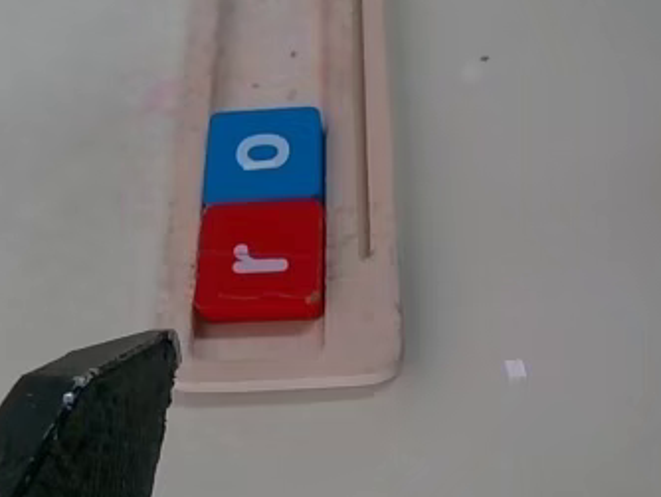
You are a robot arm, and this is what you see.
(1) Which of the surface at (436,179) or the surface at (56,6) is the shorter distance from the camera?
Solution: The surface at (436,179)
(2) i need the depth for the surface at (311,115)
(in cm)
Solution: Approximately 21.0 cm
(3) What's the z-distance of the surface at (620,462) from the camera in cm?
Solution: Approximately 16.1 cm
